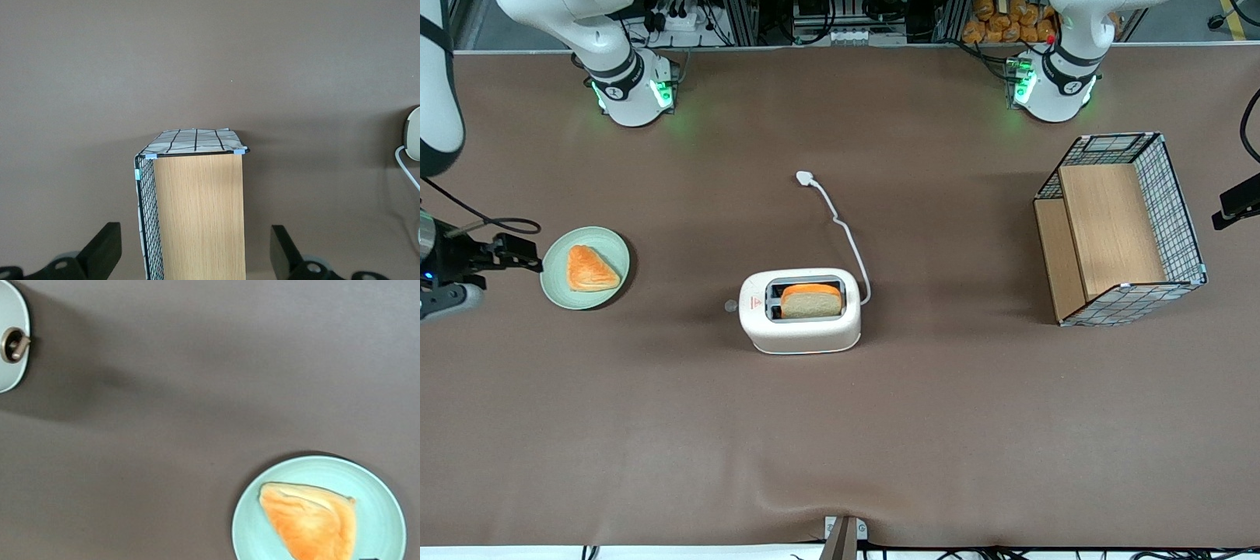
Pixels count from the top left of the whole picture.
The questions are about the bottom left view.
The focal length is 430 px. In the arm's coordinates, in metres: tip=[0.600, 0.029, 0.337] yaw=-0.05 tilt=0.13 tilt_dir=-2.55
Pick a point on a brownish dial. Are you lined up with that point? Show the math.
Brownish dial: pixel (14, 343)
Where the gripper would land: (288, 397)
Error right in the picture ≈ -0.293 m
Error up in the picture ≈ 0.068 m
Picture right, in the arm's axes = (cos(yaw), sin(yaw)) = (cos(-0.05), sin(-0.05)) = (0.999, -0.050)
Picture up, in the arm's axes = (-sin(yaw), cos(yaw)) = (0.050, 0.999)
Move = error right × picture right + error up × picture up = -0.293 × (0.999, -0.050) + 0.068 × (0.050, 0.999) = (-0.289, 0.083) m
Goal = tip + move = (0.600, 0.029) + (-0.289, 0.083) = (0.311, 0.112) m
Length of the move = √((-0.289)² + 0.083²) = 0.301 m
Lined up (within 0.02 m)? 0.301 ≥ 0.02, so no
